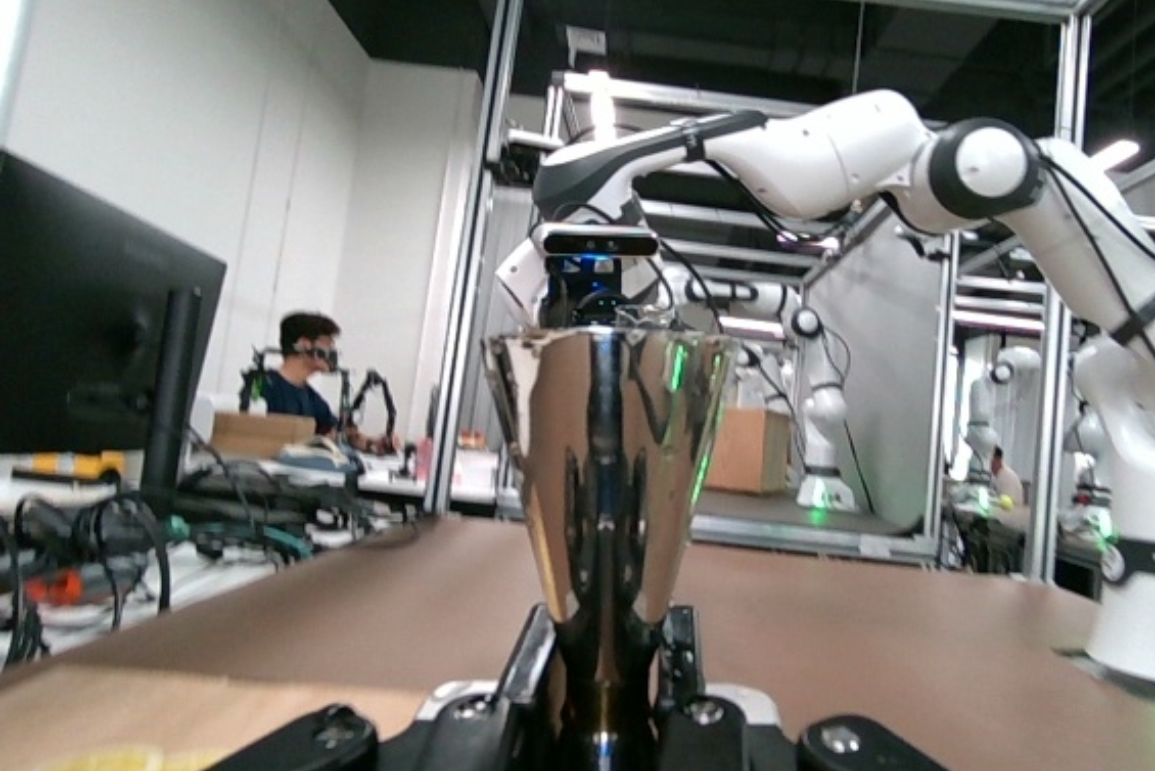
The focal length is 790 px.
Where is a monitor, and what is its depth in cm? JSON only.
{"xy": [93, 277], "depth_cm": 97.6}
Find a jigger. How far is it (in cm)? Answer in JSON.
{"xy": [610, 410], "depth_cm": 10.8}
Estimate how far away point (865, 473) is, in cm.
292.7
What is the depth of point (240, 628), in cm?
69.1
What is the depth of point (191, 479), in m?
1.23
